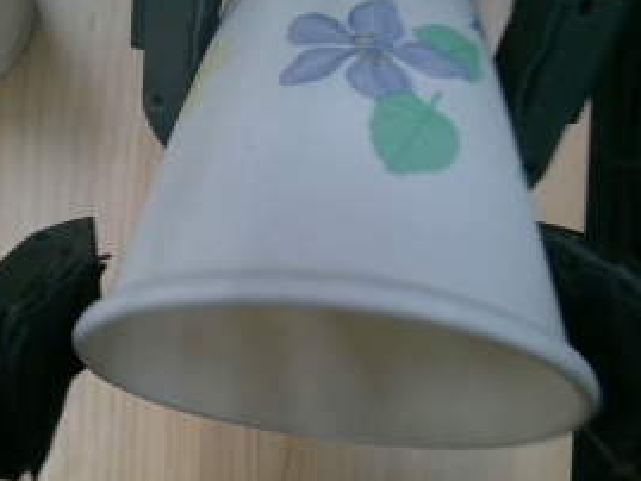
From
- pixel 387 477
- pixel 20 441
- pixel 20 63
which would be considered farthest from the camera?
pixel 387 477

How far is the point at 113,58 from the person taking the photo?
7.48 inches

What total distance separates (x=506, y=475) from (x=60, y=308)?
8.14 inches

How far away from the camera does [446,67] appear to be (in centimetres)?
6.8

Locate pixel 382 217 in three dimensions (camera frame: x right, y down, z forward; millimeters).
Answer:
(6, -2, 54)

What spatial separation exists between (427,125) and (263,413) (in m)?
0.064

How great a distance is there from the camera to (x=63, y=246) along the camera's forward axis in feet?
0.259

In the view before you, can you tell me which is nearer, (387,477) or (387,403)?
(387,403)

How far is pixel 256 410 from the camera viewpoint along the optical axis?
9.9cm

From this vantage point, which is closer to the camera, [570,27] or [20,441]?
[20,441]

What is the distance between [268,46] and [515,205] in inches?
1.49

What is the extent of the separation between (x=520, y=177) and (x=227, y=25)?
0.181 feet

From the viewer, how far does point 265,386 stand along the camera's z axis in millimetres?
102

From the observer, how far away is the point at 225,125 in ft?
0.210

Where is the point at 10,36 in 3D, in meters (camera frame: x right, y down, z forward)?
(-0.112, -0.074, 0.173)

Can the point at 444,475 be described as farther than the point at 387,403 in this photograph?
Yes

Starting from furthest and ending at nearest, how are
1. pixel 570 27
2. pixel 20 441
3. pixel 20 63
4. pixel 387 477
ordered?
pixel 387 477 → pixel 20 63 → pixel 570 27 → pixel 20 441

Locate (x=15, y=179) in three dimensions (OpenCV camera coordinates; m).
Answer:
(-0.115, -0.023, 0.181)

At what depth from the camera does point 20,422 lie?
6.4cm

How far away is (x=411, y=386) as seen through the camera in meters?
0.101

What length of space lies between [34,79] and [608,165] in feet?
0.802

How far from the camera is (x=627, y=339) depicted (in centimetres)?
7.7

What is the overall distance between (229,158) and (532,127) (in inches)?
2.50
